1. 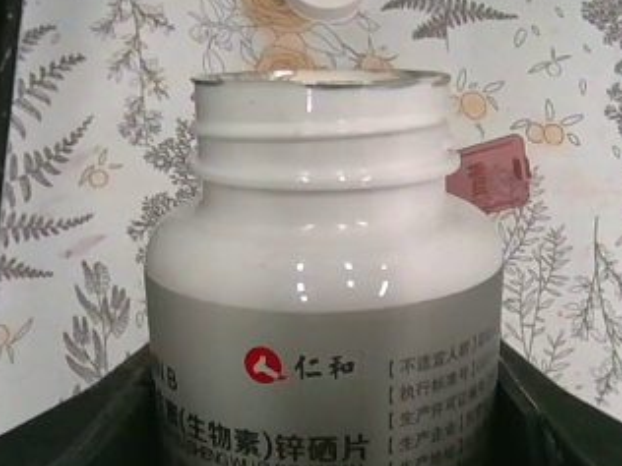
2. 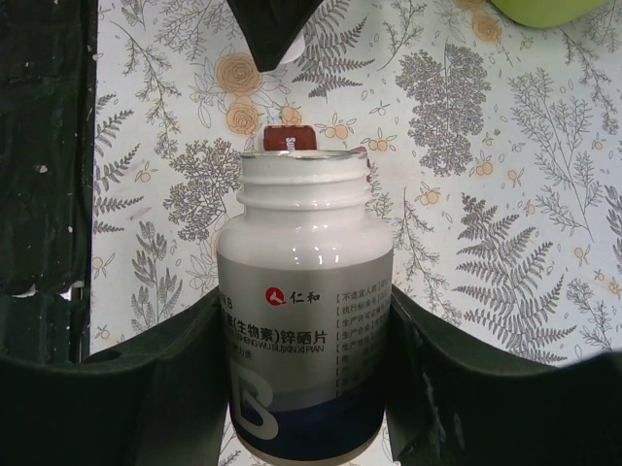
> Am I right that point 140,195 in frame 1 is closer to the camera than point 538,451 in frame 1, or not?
No
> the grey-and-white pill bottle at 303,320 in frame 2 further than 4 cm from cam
Yes
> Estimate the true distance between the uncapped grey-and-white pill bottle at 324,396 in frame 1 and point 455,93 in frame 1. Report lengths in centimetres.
It's about 26 cm.
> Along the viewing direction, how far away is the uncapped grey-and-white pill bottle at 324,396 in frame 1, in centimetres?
Roughly 9 cm.
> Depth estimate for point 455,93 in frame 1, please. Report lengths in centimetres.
Approximately 34 cm.
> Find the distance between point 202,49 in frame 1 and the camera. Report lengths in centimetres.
It's about 34 cm away.
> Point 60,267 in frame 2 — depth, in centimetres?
The camera is 28 cm from point 60,267 in frame 2.
